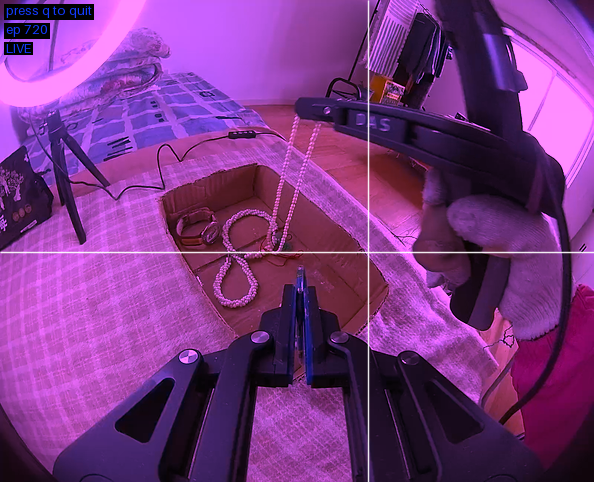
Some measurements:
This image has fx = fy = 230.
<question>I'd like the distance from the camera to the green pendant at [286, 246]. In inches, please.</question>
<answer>12.3 inches</answer>
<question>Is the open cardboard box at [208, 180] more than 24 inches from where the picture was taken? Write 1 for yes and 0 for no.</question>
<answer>0</answer>
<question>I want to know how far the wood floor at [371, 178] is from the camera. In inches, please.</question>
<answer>48.1 inches</answer>
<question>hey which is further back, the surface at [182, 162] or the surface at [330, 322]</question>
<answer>the surface at [182, 162]</answer>
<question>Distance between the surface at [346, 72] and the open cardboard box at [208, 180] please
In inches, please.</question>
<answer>86.7 inches</answer>
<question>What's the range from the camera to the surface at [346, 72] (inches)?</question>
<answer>70.4 inches</answer>
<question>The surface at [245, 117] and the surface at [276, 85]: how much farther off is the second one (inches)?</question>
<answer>36.6 inches</answer>
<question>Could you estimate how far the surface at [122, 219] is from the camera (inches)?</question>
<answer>10.9 inches</answer>
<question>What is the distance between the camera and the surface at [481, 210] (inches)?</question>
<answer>3.2 inches</answer>
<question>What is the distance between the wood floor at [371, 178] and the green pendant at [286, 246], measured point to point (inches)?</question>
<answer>41.7 inches</answer>
